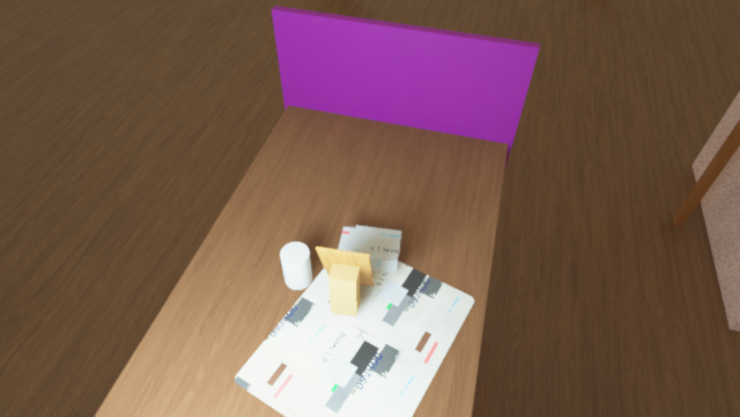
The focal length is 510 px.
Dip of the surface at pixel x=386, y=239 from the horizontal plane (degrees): 0
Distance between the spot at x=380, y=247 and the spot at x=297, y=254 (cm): 16.9
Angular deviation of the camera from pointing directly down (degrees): 42
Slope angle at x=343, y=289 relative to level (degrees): 90
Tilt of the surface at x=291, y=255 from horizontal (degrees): 0
